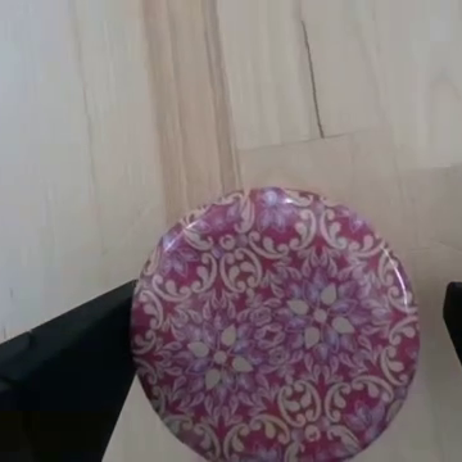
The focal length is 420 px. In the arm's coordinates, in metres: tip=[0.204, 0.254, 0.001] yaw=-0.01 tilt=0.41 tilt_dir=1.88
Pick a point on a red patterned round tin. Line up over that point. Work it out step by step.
Red patterned round tin: at (276, 320)
Going straight down, the gripper lands at: (304, 298)
Gap right in the picture ≈ -0.004 m
Gap up in the picture ≈ -0.001 m
Picture right, in the arm's axes = (cos(yaw), sin(yaw)) = (cos(-0.01), sin(-0.01)) = (1.000, -0.010)
Picture up, in the arm's axes = (-sin(yaw), cos(yaw)) = (0.010, 1.000)
Move = gap right × picture right + gap up × picture up = -0.004 × (1.000, -0.010) + (-0.001) × (0.010, 1.000) = (-0.004, -0.001) m
Target = tip + move = (0.204, 0.254) + (-0.004, -0.001) = (0.200, 0.253) m
Distance to move = √((-0.004)² + (-0.001)²) = 0.004 m
Already lined up (within 0.02 m)? 0.004 < 0.02, so yes
